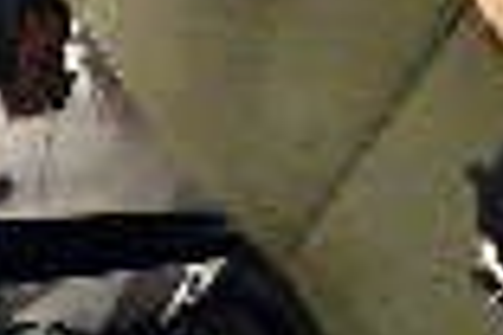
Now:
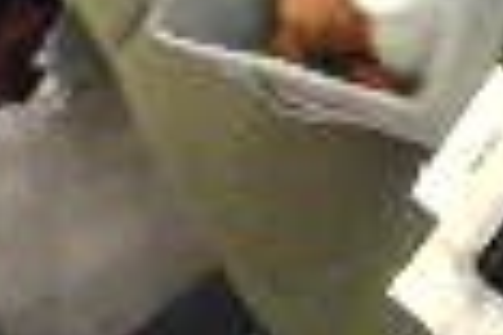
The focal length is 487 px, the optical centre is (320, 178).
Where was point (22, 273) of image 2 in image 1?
hidden
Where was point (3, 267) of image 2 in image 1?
hidden
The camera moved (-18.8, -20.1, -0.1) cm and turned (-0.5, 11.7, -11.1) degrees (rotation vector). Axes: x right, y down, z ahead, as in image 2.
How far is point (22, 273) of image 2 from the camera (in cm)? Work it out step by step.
Same point in image 1: hidden, so can't triangulate
Depth by eye ≈ 135.2 cm
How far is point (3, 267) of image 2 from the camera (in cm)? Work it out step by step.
Same point in image 1: hidden, so can't triangulate
Depth by eye ≈ 139.6 cm
